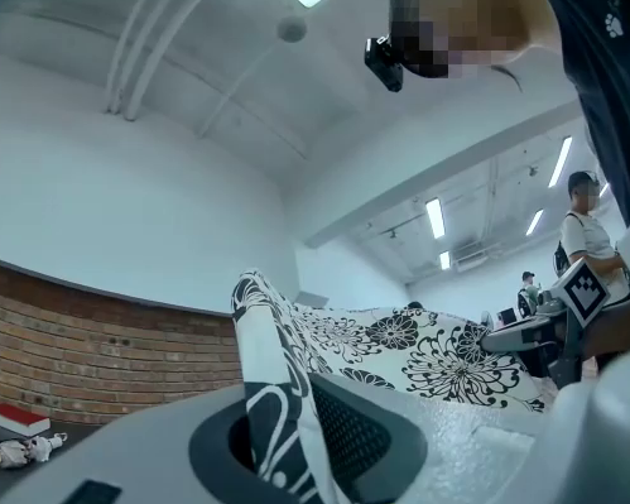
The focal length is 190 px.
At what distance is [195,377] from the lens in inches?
16.14

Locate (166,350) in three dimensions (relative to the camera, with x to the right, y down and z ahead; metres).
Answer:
(-0.402, 0.256, 0.384)

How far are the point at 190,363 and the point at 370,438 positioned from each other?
0.57 m

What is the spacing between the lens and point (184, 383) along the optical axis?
1.293 feet

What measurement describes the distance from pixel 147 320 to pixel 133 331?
50mm

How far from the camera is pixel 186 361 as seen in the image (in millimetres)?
405

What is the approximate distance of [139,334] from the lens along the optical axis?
0.36 meters

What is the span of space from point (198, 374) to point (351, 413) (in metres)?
0.57

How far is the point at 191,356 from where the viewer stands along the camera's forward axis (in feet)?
1.36

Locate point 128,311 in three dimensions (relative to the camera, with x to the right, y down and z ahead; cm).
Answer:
(-48.6, 14.0, 35.1)

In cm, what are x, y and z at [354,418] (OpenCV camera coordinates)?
(1.6, 6.3, 5.6)

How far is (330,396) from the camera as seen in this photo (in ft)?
0.23

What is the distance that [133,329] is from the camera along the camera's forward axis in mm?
350

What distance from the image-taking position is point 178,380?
1.270 ft

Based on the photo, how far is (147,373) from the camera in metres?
0.35
